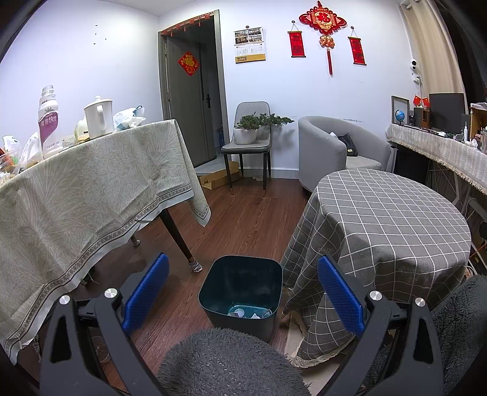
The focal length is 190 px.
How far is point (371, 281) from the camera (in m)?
0.24
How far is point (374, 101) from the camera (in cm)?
131.1
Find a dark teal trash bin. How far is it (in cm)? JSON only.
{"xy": [251, 282], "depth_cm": 64.1}
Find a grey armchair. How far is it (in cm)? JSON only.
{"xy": [322, 153], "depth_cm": 112.9}
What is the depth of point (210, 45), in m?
2.20
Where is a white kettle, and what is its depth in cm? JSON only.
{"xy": [99, 113], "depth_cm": 33.7}
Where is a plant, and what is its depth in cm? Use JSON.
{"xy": [251, 121], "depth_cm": 142.8}
